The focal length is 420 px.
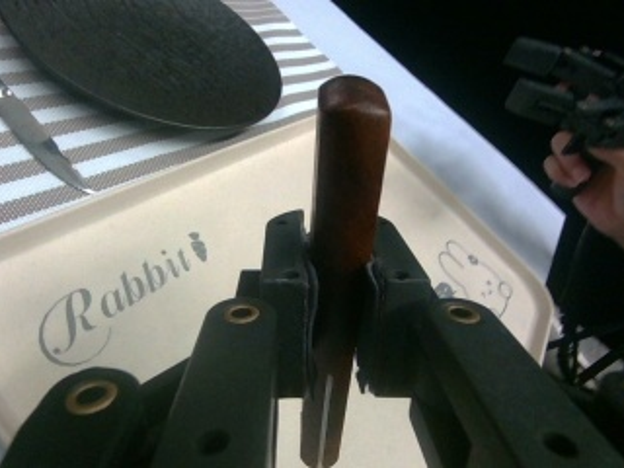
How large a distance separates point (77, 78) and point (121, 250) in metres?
0.114

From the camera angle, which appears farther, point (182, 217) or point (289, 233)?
point (182, 217)

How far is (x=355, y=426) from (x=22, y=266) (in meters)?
0.184

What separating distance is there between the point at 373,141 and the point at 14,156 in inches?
8.78

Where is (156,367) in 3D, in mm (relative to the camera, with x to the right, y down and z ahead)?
(-72, 62, 191)

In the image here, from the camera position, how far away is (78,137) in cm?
24.5

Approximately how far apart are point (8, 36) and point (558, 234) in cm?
57.4

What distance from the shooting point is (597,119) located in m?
0.320

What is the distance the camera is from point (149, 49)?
0.317 metres

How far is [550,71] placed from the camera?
389mm

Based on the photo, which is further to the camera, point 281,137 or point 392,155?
point 392,155

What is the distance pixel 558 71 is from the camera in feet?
1.288

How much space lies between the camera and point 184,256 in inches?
9.17

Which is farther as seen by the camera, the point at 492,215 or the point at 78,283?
the point at 492,215

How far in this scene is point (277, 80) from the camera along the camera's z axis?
14.10 inches

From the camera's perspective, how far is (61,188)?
22.1 cm

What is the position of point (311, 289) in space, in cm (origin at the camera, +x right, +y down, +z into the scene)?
(0.0, 1.1, 8.1)

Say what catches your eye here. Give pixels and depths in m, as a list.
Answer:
- handle [348,176]: 0.077 m
